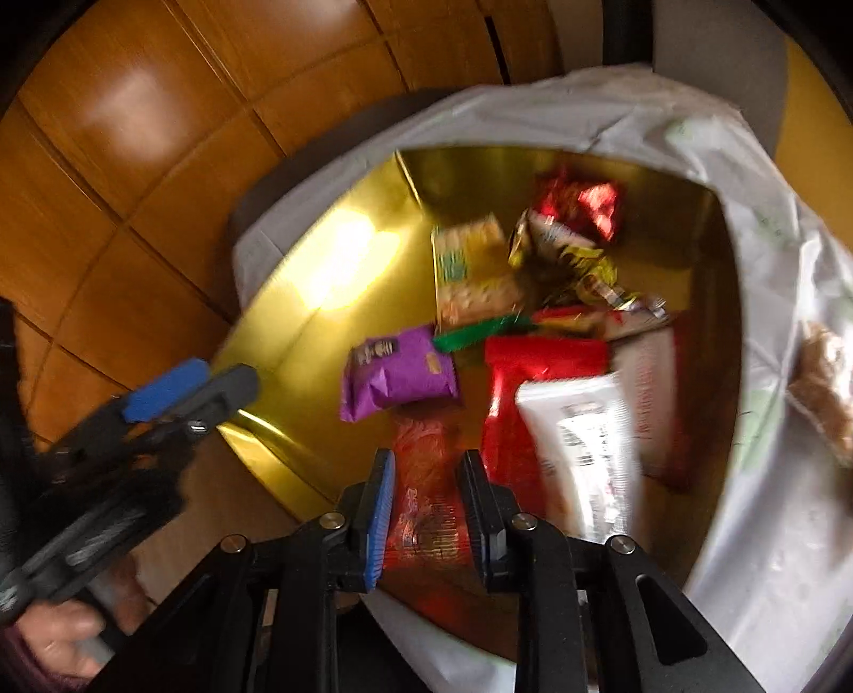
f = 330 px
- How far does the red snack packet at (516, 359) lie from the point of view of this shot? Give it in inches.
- Its depth is about 6.0 in.
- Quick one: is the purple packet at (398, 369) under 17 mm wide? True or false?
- False
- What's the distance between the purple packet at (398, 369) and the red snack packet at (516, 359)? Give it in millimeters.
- Straight line: 58 mm.
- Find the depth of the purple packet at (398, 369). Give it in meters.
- About 0.162 m.
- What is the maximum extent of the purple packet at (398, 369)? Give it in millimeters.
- About 59 mm.
